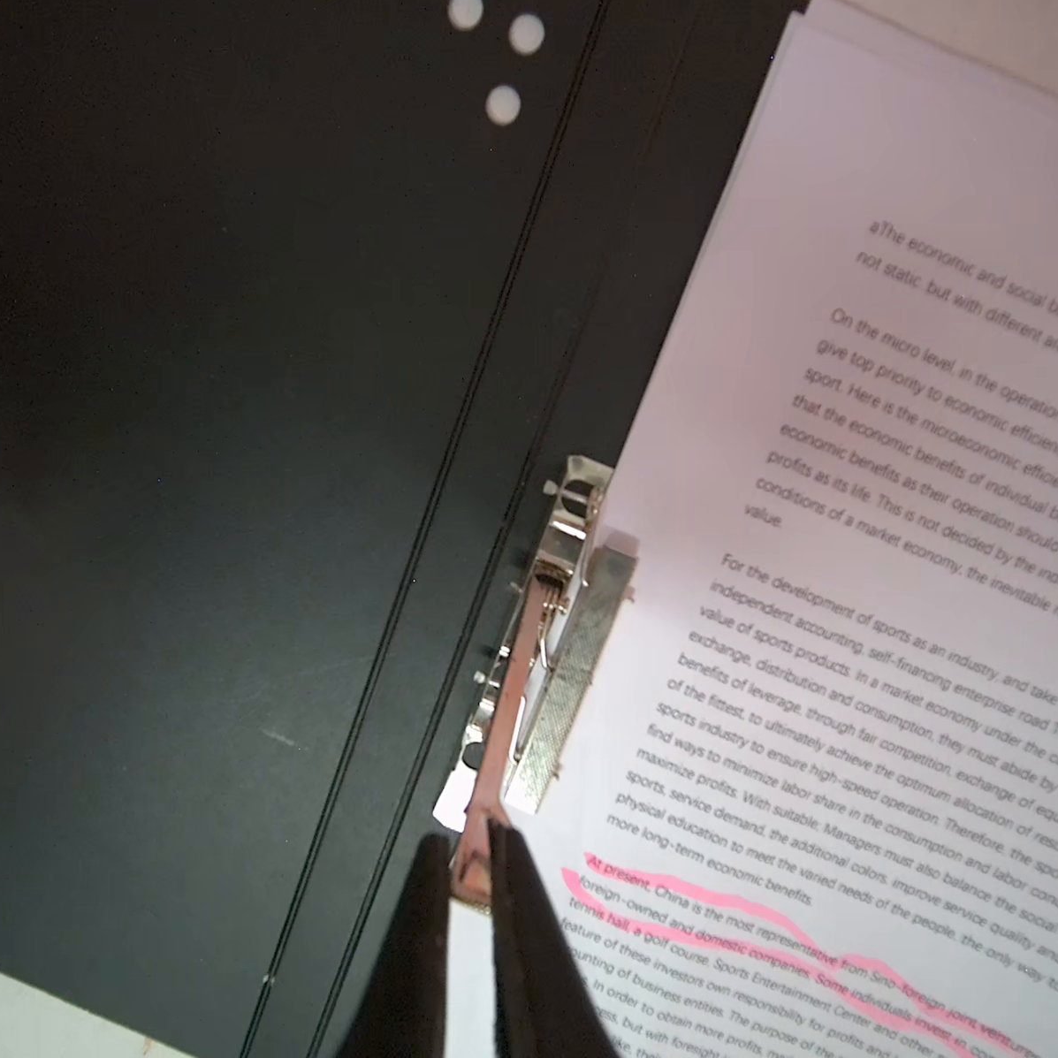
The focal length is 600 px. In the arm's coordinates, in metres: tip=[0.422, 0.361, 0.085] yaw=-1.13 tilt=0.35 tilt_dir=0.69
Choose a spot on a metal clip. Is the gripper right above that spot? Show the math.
Metal clip: at (572, 658)
Spot straight below the gripper: (483, 690)
Error right in the picture ≈ 0.023 m
Error up in the picture ≈ 0.009 m
Picture right, in the arm's axes = (cos(yaw), sin(yaw)) = (cos(-1.13), sin(-1.13)) = (0.427, -0.904)
Picture up, in the arm's axes = (-sin(yaw), cos(yaw)) = (0.904, 0.427)
Move = error right × picture right + error up × picture up = 0.023 × (0.427, -0.904) + 0.009 × (0.904, 0.427) = (0.018, -0.017) m
New position = tip + move = (0.422, 0.361) + (0.018, -0.017) = (0.440, 0.344) m
Length of the move = √(0.018² + (-0.017)²) = 0.025 m
Lined up (within 0.02 m)? 0.025 ≥ 0.02, so no
